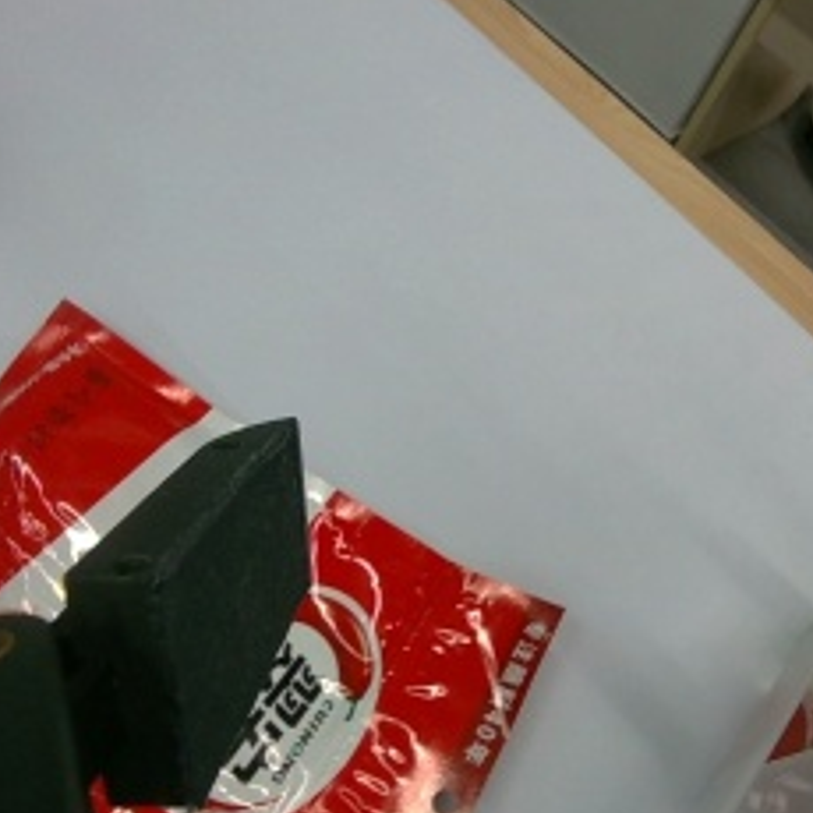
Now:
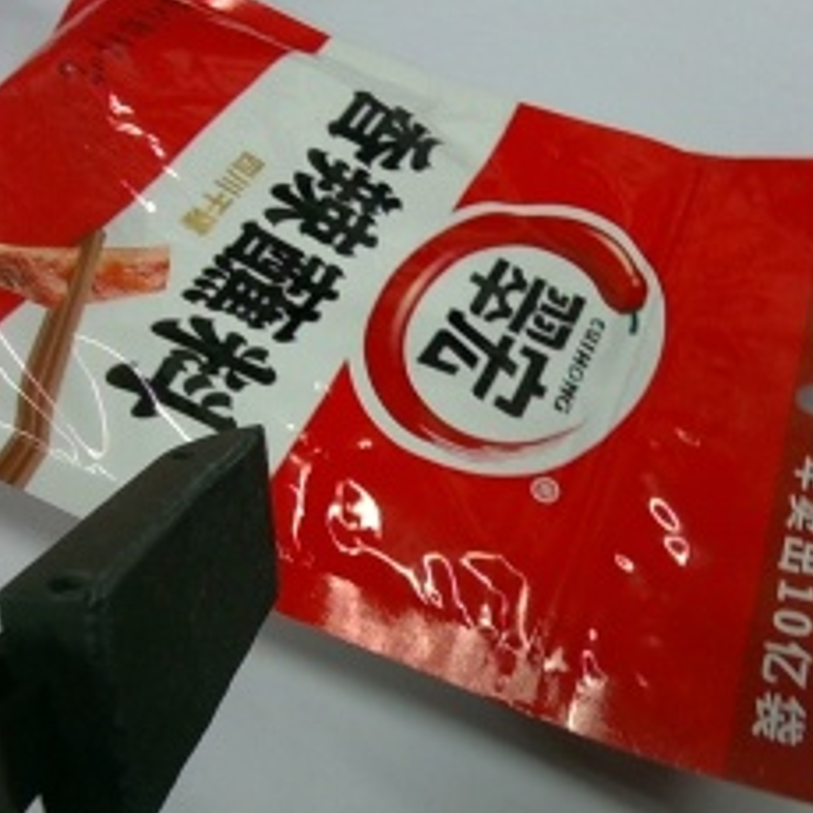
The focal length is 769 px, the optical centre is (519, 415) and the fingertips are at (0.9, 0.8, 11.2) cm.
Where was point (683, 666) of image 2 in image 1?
out of view
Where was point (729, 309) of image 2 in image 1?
[419, 711]
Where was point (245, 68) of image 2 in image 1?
[143, 446]
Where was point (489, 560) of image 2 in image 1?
out of view
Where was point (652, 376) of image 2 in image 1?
[345, 762]
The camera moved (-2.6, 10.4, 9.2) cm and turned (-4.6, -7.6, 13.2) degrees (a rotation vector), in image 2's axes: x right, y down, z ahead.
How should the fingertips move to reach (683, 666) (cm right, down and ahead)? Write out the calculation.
Same point in image 1: out of view, so can't triangulate
Depth by eye ~ 12.3 cm
Right of the camera = (x - centre x) * depth / focal length = (683 - 519) * 12.3 / 769 = 2.6 cm
Down from the camera = (y - centre y) * depth / focal length = (666 - 415) * 12.3 / 769 = 4.0 cm
From the fingertips = (right, down, depth) - fingertips = (2.6, 4.0, 12.3) - (0.9, 0.8, 11.2) = (1.7, 3.2, 1.1) cm
Between the fingers? no
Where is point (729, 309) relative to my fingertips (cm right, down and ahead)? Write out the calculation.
Same point in image 1: (419, 711)
Lens distortion: small
Without the rotation = (419, 711) rotated by (4.6, 7.6, -13.2) degrees = (583, 645)
Parallax in y = 645 - 309 = 336 px
Pixels from centre = 645 - 415 = 230 px
Depth = (focal length * move down - pixels from centre * move ahead) / parallax = (769 * 10.4 - 230 * 9.2) / 336 = (7997.6 - 2116) / 336 = 5881.6 / 336 = 17.5 cm
Right of the camera = (x - centre x) * depth / focal length = (729 - 519) * 17.5 / 769 = 4.8 cm
Down from the camera = (y - centre y) * depth / focal length = (309 - 415) * 17.5 / 769 = -2.4 cm
From the fingertips = (right, down, depth) - fingertips = (4.8, -2.4, 17.5) - (0.9, 0.8, 11.2) = (3.9, -3.2, 6.3) cm
Between the fingers? no
